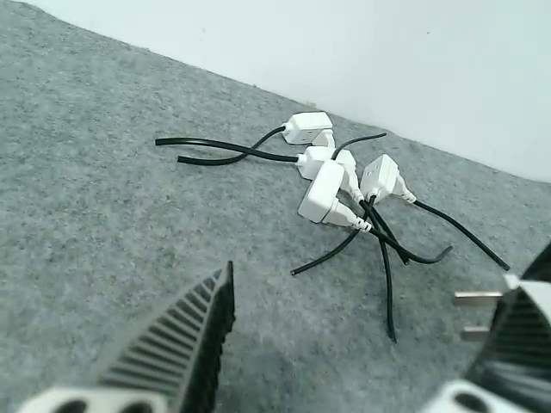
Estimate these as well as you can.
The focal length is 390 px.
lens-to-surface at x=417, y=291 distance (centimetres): 32.0
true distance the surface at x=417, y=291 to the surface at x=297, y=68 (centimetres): 27.7
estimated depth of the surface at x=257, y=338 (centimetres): 22.8
